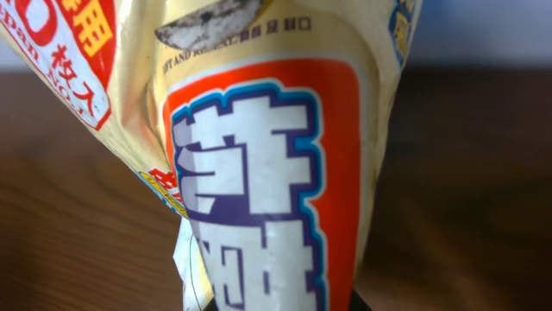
Operator: please estimate depth for the surface at (489,27)
Use centimetres. Use a full sentence.
Robot: The camera is separated from the surface at (489,27) by 18.3cm.
Operator: Find the distance between the surface at (461,199) and the camera. Use centimetres. Use a full sentence.
Robot: From the viewpoint of this photo, the surface at (461,199) is 17.5cm away.
Operator: Along the camera's viewing axis, how much farther is the surface at (17,297) than the surface at (461,149), in centimetres? Use a full sentence.
Robot: The range offset of the surface at (17,297) beyond the surface at (461,149) is 5.4cm.
